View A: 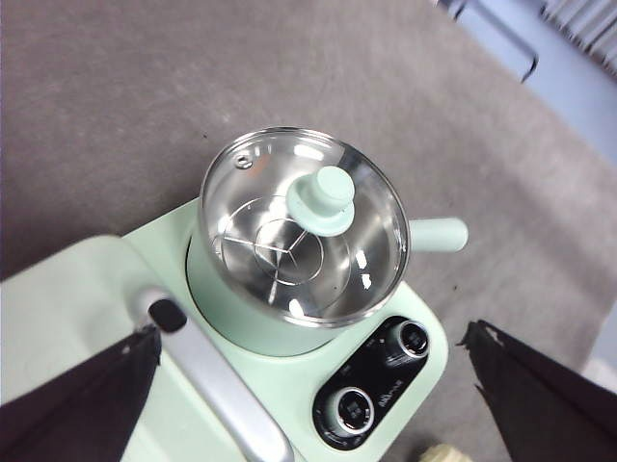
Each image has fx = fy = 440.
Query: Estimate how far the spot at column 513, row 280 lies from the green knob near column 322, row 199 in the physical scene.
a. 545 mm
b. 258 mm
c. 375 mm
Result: c
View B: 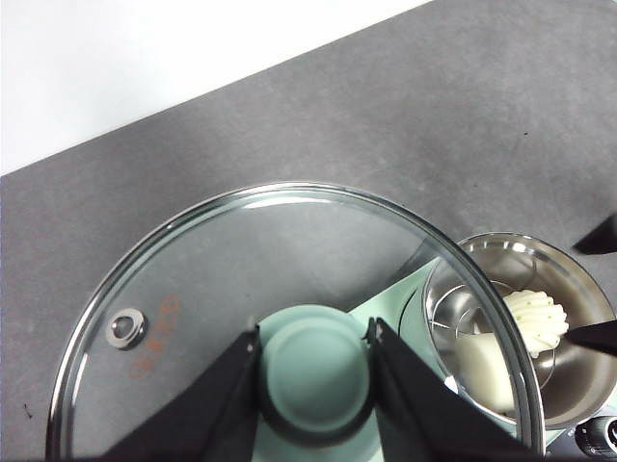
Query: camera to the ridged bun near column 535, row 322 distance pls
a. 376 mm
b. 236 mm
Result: a
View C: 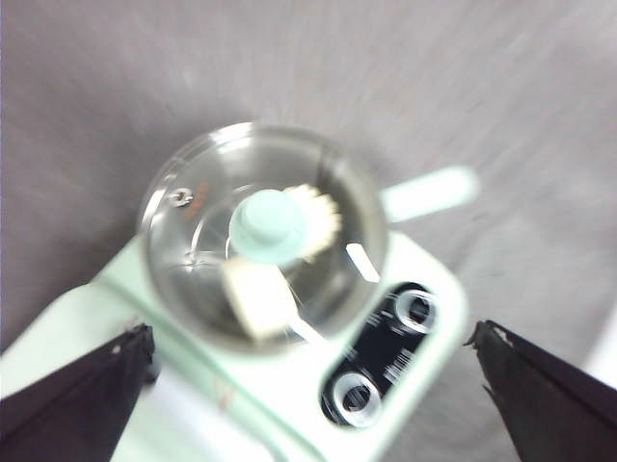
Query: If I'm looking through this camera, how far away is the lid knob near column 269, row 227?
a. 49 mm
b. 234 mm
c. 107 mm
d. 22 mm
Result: b
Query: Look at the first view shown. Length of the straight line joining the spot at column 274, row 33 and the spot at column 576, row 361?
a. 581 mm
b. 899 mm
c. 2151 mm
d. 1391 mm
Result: a
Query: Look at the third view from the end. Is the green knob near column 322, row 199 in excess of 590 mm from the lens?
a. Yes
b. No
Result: b
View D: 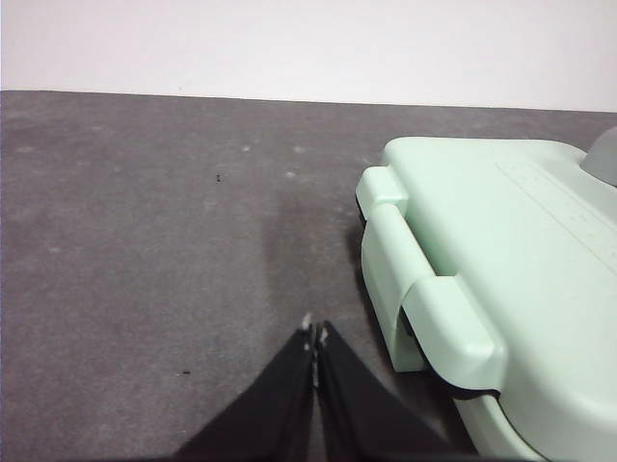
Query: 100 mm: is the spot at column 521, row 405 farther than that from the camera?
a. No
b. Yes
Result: b
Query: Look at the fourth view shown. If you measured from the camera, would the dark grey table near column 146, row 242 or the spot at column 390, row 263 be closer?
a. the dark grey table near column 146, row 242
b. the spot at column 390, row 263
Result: b
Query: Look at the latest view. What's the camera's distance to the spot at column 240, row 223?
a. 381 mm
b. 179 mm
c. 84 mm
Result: a
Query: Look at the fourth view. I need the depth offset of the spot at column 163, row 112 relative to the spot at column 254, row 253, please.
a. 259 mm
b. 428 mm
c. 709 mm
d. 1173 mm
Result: a
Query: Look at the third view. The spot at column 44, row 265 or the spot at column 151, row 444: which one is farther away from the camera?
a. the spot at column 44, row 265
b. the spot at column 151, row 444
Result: a
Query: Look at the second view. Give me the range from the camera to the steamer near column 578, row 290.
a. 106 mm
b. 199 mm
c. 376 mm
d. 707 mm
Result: c
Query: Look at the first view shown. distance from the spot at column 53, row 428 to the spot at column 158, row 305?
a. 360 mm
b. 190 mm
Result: b
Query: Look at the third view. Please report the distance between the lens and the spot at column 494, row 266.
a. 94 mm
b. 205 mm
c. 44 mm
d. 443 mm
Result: d
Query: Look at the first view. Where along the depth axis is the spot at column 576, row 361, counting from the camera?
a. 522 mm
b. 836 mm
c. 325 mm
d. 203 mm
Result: a
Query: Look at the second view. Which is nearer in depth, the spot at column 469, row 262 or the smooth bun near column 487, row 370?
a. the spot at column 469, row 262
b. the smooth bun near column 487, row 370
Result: a
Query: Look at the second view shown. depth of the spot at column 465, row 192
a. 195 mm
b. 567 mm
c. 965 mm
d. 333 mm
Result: b
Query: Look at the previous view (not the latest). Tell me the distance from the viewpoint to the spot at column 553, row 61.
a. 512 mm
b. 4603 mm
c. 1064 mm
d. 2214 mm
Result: a
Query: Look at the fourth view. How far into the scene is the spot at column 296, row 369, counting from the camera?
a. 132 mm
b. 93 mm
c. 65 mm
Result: b
